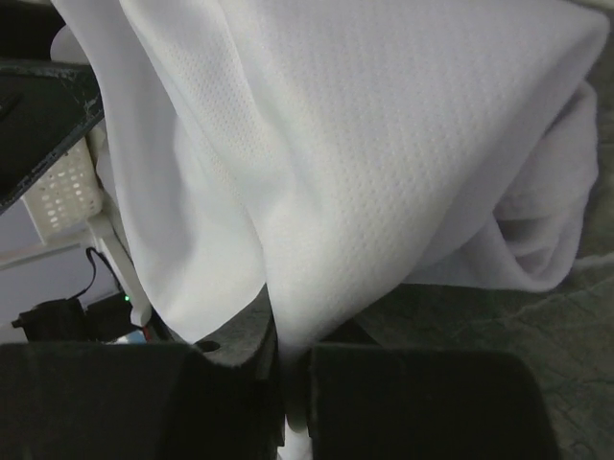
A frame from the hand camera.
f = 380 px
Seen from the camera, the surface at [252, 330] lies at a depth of 8.4 cm.
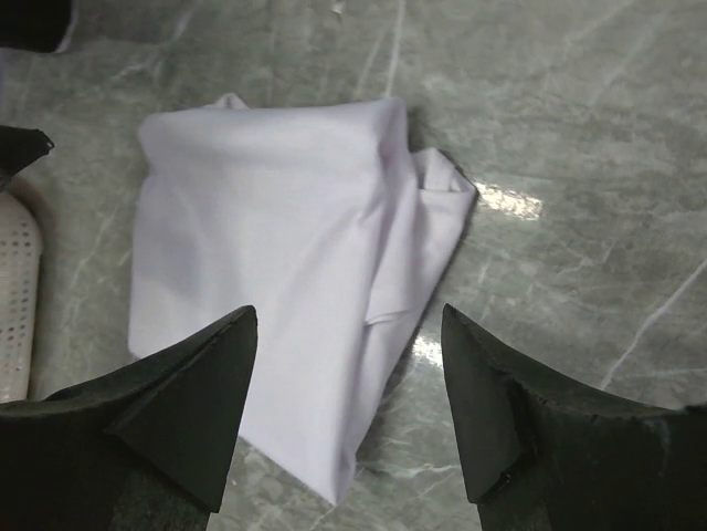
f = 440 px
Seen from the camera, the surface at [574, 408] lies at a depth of 6.4 cm.
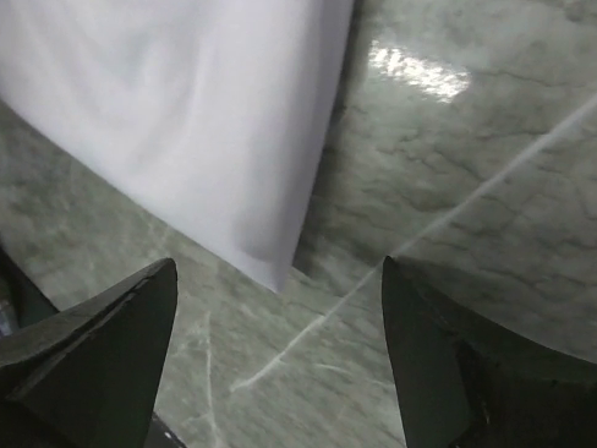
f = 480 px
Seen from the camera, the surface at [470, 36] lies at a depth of 10.8 cm.
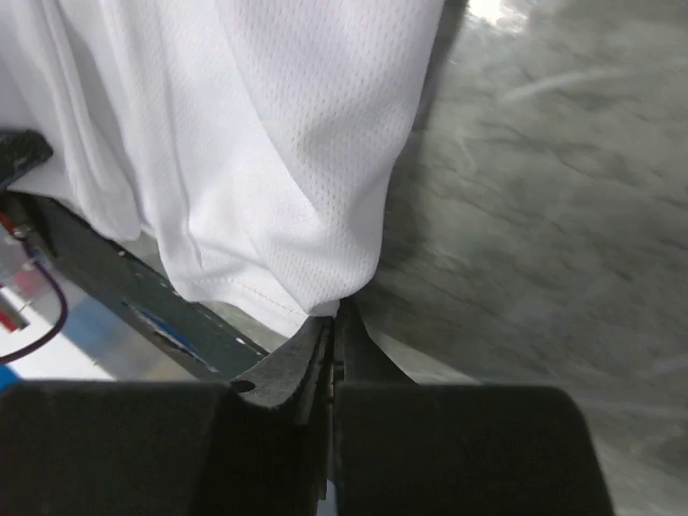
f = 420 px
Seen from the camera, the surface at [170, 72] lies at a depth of 12.4 cm.
